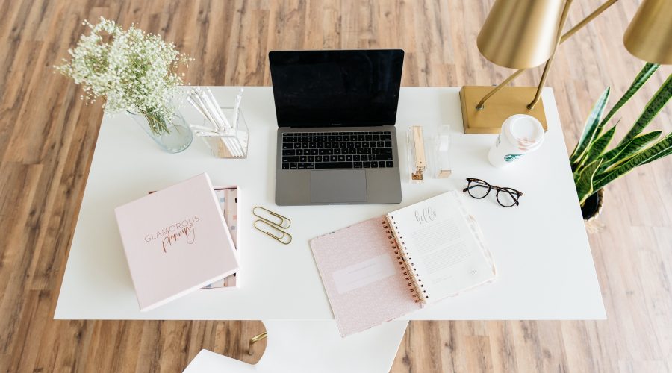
The width of the laptop is 28 centimetres.
In real life, the pink spiral notebook @ (401, 262) is about 38 centimetres long.
The white notebook page is roughly 17 centimetres across.
From the image, the width of the white flower bouquet is estimated at 23 centimetres.
Measured along its longest side, the laptop keyboard is about 27 centimetres.
